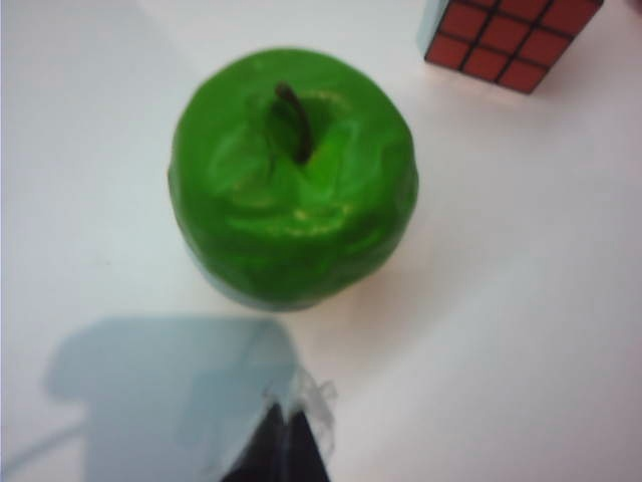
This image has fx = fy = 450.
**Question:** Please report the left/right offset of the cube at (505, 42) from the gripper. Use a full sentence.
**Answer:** To be in line with the cube at (505, 42), the fingertips should slide 3.4 in to the right.

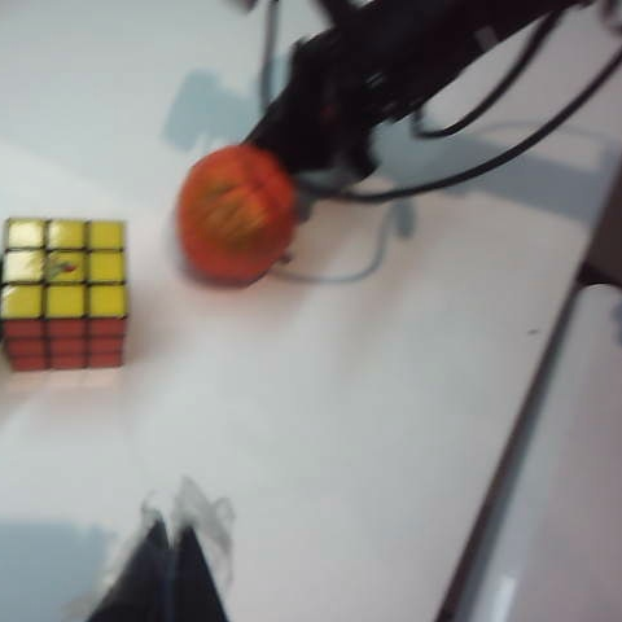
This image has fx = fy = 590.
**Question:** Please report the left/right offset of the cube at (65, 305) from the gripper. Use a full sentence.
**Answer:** To be in line with the cube at (65, 305), the fingertips should slide 2.6 in to the left.

